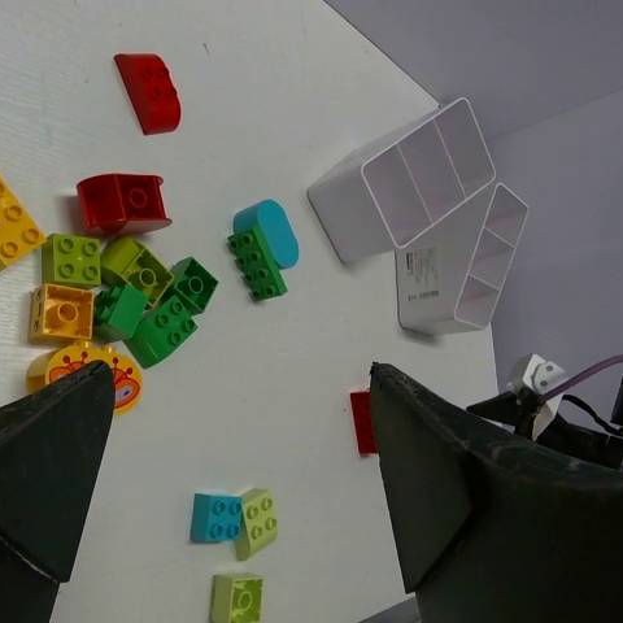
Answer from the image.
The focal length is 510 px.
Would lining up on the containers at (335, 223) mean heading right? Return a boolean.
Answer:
true
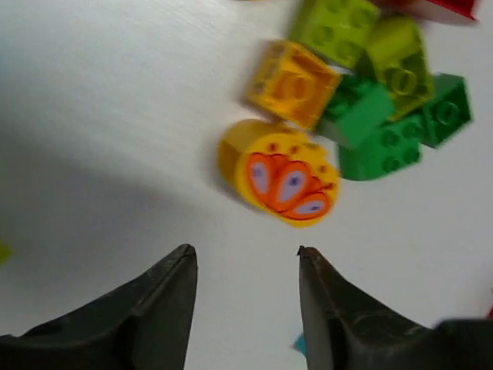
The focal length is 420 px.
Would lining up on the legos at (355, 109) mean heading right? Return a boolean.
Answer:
true
